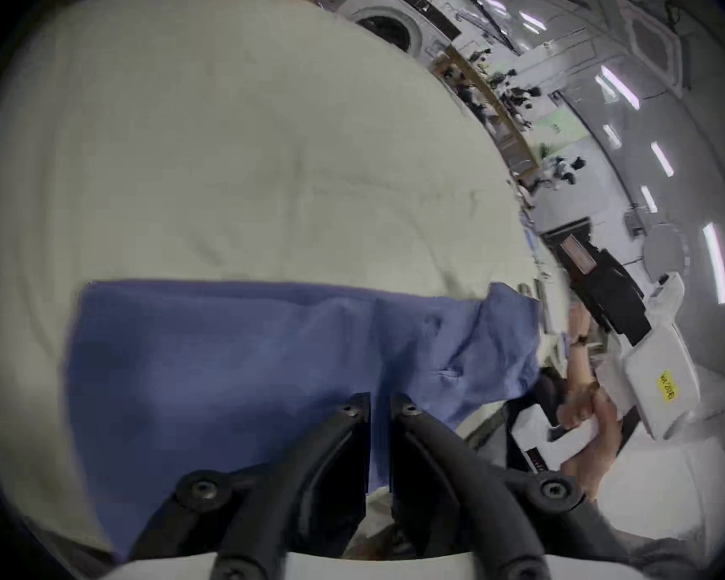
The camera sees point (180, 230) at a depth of 10.1 centimeters.
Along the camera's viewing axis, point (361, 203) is 19.0 centimeters out.
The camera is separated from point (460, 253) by 27.8 centimeters.
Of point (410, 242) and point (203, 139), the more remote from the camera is point (410, 242).
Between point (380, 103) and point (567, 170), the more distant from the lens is point (567, 170).
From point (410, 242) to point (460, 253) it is 9.7 centimeters.
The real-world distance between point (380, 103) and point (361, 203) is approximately 21.5 centimeters.
